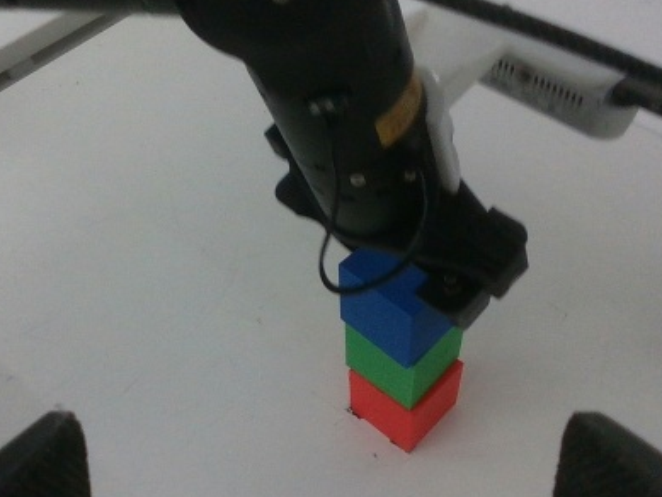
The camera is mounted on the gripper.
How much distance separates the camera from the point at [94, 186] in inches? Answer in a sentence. The distance between the lens and the point at [94, 186] is 25.3 inches.
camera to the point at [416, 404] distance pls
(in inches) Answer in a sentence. In this image, the depth of the point at [416, 404] is roughly 17.8 inches.
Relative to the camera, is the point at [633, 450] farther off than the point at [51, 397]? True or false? False.
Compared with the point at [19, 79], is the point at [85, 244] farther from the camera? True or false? False.
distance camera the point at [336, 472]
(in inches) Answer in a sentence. From the viewpoint of this photo, the point at [336, 472] is 19.0 inches away.
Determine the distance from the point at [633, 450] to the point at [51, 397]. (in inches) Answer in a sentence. Going straight from the point at [633, 450] to the point at [51, 397] covers 19.0 inches.
